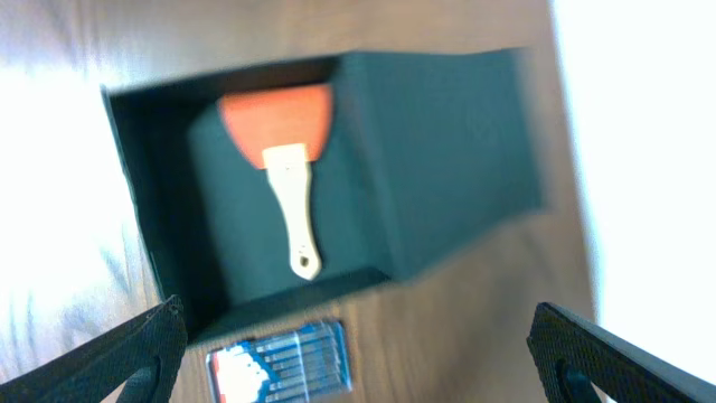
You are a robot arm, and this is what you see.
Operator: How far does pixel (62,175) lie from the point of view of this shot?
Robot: That's 31.8 cm.
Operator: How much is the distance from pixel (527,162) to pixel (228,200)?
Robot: Best guess: 36.5 cm.
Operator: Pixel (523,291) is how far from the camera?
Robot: I'd estimate 46.5 cm.
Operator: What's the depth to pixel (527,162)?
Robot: 46.5 cm or so.
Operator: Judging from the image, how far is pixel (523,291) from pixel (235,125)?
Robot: 39.9 cm
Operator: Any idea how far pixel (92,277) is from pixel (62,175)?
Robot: Close to 9.4 cm.
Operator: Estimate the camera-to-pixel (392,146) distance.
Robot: The depth is 34.3 cm.
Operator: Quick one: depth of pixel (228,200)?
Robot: 35.4 cm.
